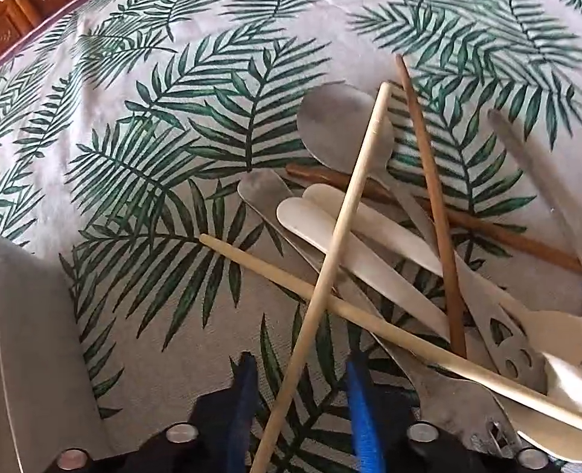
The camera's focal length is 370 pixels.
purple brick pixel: no purple brick in this image
camera range to the spot at pixel <361, 281>: 5 in
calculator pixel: no calculator in view
direct distance the spot at pixel <535, 239>–the spot at pixel <89, 337>: 8 in
sensor-to-pale chopstick @ <333, 246> distance: 5 in
